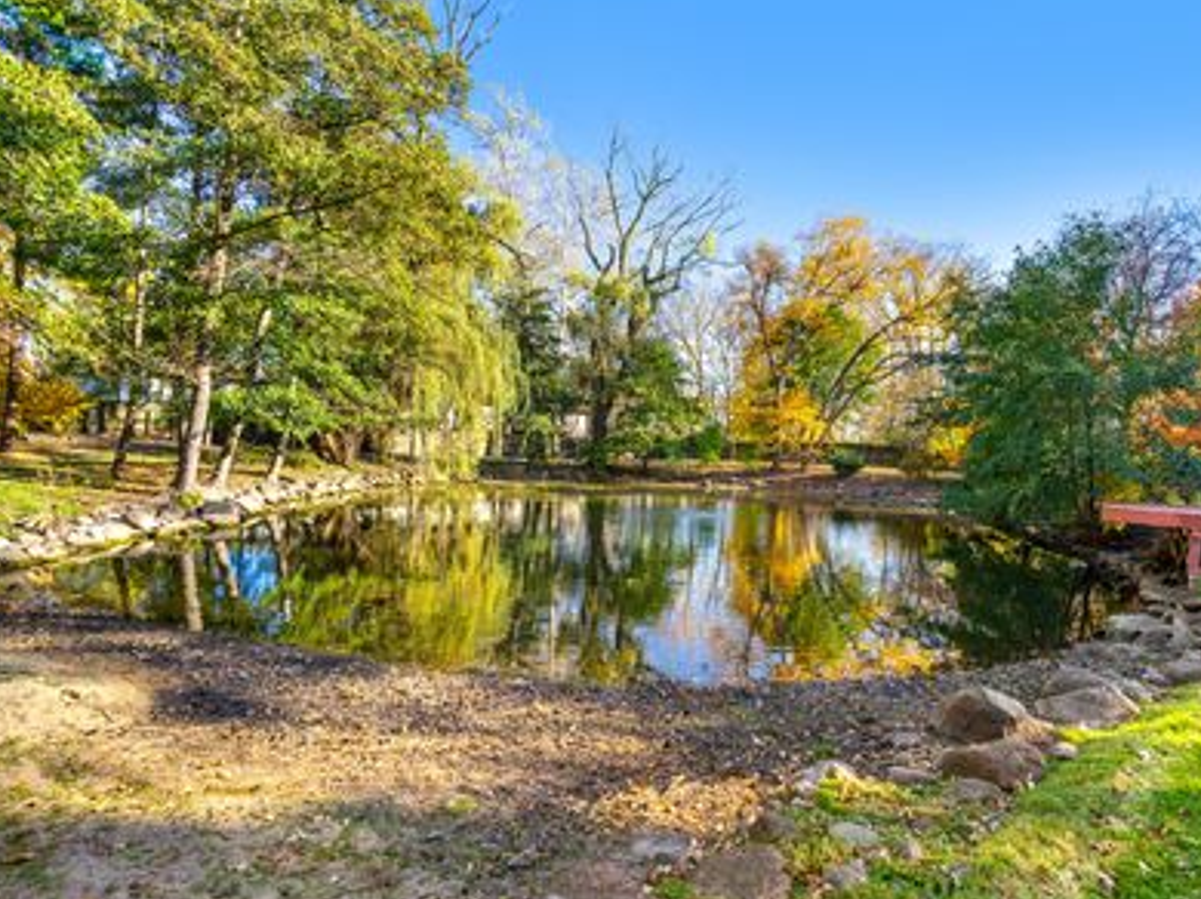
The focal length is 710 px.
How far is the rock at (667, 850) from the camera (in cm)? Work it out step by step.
Edges: (628, 847), (697, 847)
Real size ~ 27.1 cm
Size in the image = 697 - 628 = 69 px
Depth = focal length * real size / size in the image = 710 * 27.1 / 69 = 278.9 cm
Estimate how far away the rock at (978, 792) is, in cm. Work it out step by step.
Edges: (951, 790), (1006, 793)
Real size ~ 25.0 cm
Size in the image = sqrt((1006 - 951)**2 + (793 - 790)**2) = 55 px
Depth = focal length * real size / size in the image = 710 * 25.0 / 55 = 322.7 cm
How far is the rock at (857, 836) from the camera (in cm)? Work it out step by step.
Edges: (828, 830), (880, 841)
Real size ~ 20.6 cm
Size in the image = sqrt((880 - 828)**2 + (841 - 830)**2) = 53 px
Depth = focal length * real size / size in the image = 710 * 20.6 / 53 = 276.0 cm
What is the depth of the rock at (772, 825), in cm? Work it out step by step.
Edges: (747, 828), (797, 828)
Real size ~ 19.9 cm
Size in the image = 797 - 747 = 50 px
Depth = focal length * real size / size in the image = 710 * 19.9 / 50 = 282.6 cm
